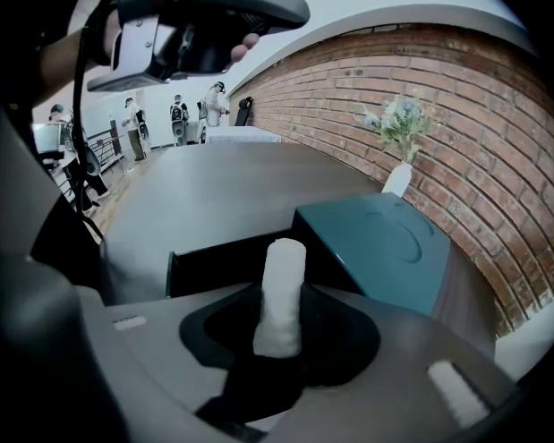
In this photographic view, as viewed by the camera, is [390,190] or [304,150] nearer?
[390,190]

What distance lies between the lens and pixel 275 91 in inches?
37.50

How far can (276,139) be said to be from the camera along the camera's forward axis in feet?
3.39

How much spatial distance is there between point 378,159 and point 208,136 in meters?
1.06

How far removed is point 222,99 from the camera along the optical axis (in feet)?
8.66

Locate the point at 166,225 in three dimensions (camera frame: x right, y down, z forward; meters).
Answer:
(-0.177, 0.008, 0.185)

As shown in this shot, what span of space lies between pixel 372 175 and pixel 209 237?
0.61 metres

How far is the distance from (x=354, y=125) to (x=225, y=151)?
1.892 feet

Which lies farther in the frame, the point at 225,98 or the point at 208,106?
the point at 225,98

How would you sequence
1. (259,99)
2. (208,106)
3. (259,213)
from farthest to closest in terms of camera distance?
(208,106)
(259,99)
(259,213)

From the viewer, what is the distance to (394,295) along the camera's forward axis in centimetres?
7.4

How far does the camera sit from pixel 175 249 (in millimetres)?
159

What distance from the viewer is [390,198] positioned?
0.20m

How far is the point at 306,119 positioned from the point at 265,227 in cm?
86.9

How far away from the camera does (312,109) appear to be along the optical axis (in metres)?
0.66

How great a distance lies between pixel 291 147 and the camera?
69.5 cm

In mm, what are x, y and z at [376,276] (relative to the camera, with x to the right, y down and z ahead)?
(77, 43, 87)

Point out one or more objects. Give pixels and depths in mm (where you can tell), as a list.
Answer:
- black box (217, 259)
- teal lid (378, 245): 110 mm
- small white roll (281, 295): 95 mm
